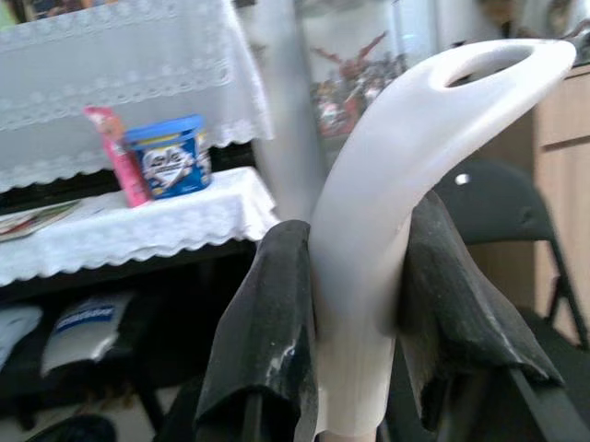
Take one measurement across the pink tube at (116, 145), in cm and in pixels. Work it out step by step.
Physical span: about 24.3 cm
Opposite edges: (98, 107), (144, 203)
Span in the image = sqrt((144 - 98)^2 + (203 - 107)^2) = 106 px
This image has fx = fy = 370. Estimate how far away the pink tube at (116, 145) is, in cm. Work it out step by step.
Distance from the camera = focal length * physical span / span in the image = 370 * 24.3 / 106 = 84.8 cm
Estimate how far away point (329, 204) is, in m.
0.07
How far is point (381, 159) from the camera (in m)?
0.07
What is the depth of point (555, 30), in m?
1.05
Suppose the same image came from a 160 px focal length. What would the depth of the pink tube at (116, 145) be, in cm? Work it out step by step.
Distance from the camera = focal length * physical span / span in the image = 160 * 24.3 / 106 = 36.7 cm
